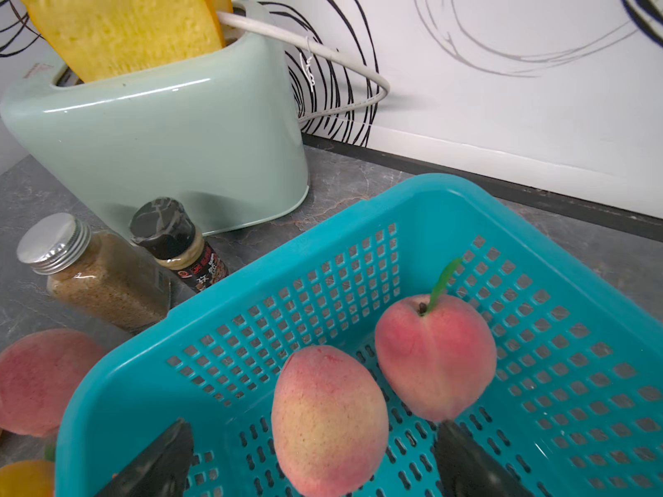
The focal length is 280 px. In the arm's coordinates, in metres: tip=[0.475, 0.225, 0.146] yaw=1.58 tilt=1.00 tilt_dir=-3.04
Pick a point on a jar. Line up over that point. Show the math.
Jar: at (107, 278)
Where the gripper would land: (332, 412)
Gap right in the image ≈ -0.172 m
Gap up in the image ≈ 0.084 m
Image right, in the arm's axes = (cos(yaw), sin(yaw)) = (cos(1.58), sin(1.58)) = (-0.009, 1.000)
Image up, in the arm's axes = (-sin(yaw), cos(yaw)) = (-1.000, -0.009)
Move = gap right × image right + gap up × image up = -0.172 × (-0.009, 1.000) + 0.084 × (-1.000, -0.009) = (-0.082, -0.173) m
Target = tip + move = (0.475, 0.225) + (-0.082, -0.173) = (0.393, 0.052) m
Length of the move = √((-0.082)² + (-0.173)²) = 0.191 m
Lined up to begin with (within 0.02 m)? 0.191 ≥ 0.02, so no
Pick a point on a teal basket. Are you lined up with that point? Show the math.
Teal basket: at (593, 415)
Where the gripper would land: (332, 412)
Gap right in the image ≈ 0.141 m
Gap up in the image ≈ 0.000 m
Image right, in the arm's axes = (cos(yaw), sin(yaw)) = (cos(1.58), sin(1.58)) = (-0.009, 1.000)
Image up, in the arm's axes = (-sin(yaw), cos(yaw)) = (-1.000, -0.009)
Move = gap right × image right + gap up × image up = 0.141 × (-0.009, 1.000) + 0.000 × (-1.000, -0.009) = (-0.001, 0.141) m
Target = tip + move = (0.475, 0.225) + (-0.001, 0.141) = (0.474, 0.366) m
Length of the move = √((-0.001)² + 0.141²) = 0.141 m
Lined up (within 0.02 m)? 0.141 ≥ 0.02, so no
